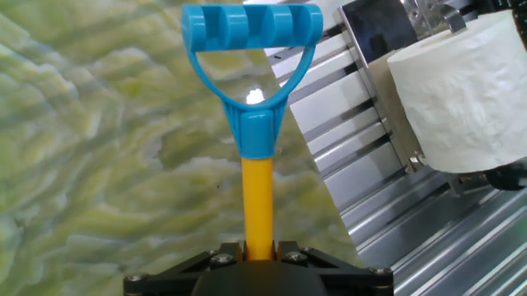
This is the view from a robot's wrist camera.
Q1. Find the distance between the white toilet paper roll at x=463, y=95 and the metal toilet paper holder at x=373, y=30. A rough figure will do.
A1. 12cm.

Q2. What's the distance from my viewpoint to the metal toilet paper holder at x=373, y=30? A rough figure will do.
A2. 37cm.

